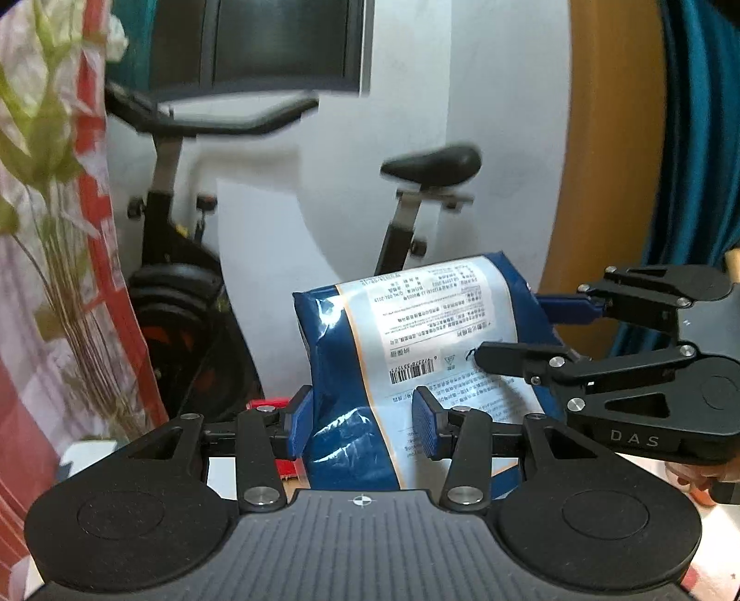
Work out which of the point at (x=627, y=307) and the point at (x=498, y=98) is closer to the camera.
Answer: the point at (x=627, y=307)
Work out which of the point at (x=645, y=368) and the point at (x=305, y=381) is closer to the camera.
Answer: the point at (x=645, y=368)
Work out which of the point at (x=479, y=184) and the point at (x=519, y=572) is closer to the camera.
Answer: the point at (x=519, y=572)
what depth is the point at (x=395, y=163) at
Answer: 0.757 meters
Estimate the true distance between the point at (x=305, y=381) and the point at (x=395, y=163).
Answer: 0.549 meters
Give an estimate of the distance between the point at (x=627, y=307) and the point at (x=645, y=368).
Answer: 0.074 meters
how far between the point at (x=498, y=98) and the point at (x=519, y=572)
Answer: 0.965 meters
